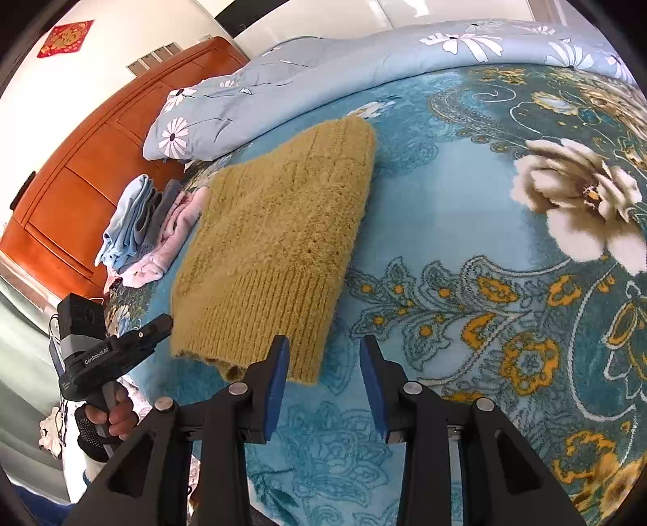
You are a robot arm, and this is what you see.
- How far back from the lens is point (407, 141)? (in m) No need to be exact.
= 0.25
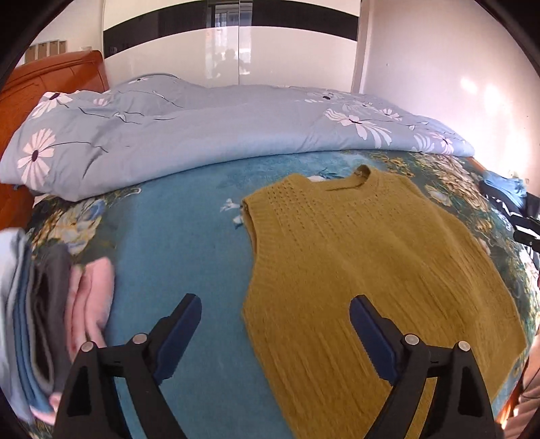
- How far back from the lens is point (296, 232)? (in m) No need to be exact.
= 0.28
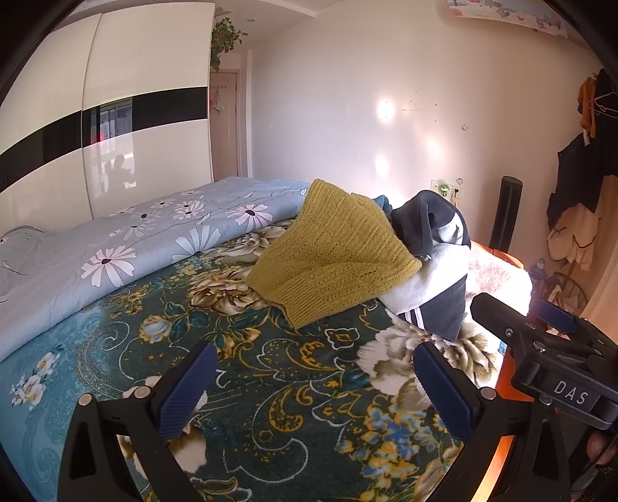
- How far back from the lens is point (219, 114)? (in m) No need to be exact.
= 2.76
